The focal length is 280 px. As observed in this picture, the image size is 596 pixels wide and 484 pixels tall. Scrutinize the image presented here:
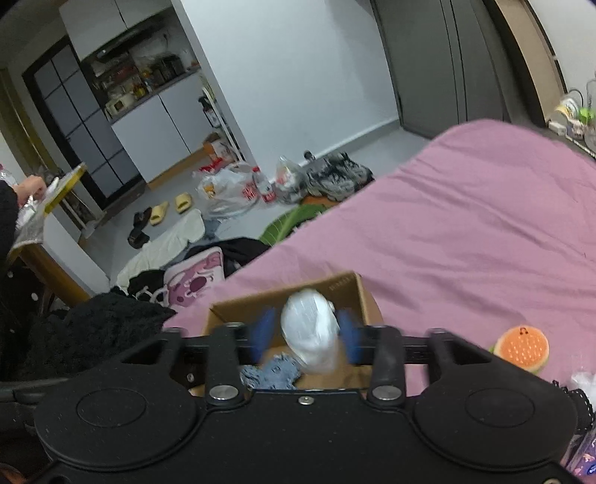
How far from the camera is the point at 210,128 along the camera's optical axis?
2085 mm

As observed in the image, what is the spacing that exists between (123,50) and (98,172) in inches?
48.15

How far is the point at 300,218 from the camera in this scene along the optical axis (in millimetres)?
1178

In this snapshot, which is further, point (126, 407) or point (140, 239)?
point (140, 239)

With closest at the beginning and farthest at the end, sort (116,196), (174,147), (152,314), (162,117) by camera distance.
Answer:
(152,314), (162,117), (174,147), (116,196)

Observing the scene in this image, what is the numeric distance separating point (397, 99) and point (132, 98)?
2.005 meters

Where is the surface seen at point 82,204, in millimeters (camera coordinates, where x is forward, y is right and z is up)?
(2070, -2237, 420)

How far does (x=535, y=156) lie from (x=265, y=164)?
1.135 metres

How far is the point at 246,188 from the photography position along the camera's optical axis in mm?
1329

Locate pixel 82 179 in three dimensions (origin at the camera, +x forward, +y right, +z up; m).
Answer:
(2.053, -2.255, 0.671)

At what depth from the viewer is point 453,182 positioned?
38.5cm

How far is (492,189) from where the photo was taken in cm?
34.6

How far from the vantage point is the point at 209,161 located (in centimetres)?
198.2

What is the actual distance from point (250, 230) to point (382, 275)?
993 mm

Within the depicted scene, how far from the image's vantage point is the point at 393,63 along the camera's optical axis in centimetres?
121.9

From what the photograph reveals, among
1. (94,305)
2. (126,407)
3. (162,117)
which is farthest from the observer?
(162,117)

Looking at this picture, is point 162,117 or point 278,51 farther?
point 162,117

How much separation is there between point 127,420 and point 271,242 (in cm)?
110.7

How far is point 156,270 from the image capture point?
3.536ft

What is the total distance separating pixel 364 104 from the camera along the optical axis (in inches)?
52.53

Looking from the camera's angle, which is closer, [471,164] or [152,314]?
[471,164]

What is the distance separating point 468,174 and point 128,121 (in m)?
2.315

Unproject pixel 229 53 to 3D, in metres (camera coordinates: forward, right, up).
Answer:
(0.927, -0.326, 0.807)
